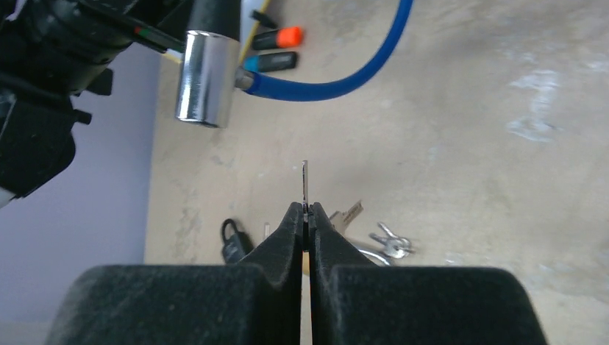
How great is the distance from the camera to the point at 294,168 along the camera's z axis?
0.437m

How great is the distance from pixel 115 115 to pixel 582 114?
83.5cm

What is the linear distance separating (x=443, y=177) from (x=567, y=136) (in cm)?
9.9

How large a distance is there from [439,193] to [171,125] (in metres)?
0.599

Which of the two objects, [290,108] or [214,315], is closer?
[214,315]

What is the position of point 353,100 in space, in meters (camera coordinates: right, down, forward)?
(0.058, -0.086, 0.382)

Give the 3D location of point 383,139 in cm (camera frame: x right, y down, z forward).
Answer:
(8.6, -3.6, 34.9)

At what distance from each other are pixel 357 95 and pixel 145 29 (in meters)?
0.250

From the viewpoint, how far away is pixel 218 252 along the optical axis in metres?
0.538

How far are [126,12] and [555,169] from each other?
0.309 meters

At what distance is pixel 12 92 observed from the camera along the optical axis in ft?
0.720

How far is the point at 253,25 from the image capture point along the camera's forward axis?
49.0cm

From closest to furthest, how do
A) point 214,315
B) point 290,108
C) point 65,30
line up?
point 214,315 < point 65,30 < point 290,108

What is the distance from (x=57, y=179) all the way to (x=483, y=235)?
30.48 inches

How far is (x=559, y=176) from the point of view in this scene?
241 millimetres

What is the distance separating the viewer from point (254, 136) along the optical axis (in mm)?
505

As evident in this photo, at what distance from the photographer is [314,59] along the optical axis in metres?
0.433

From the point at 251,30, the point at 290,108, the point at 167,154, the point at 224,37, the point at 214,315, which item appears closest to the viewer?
the point at 214,315

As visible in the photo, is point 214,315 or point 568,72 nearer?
point 214,315

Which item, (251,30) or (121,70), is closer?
(251,30)

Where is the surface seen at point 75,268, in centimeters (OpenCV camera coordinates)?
(-48.7, 20.5, 67.7)

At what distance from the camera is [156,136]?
0.762m

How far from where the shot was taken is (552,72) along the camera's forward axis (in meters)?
0.251
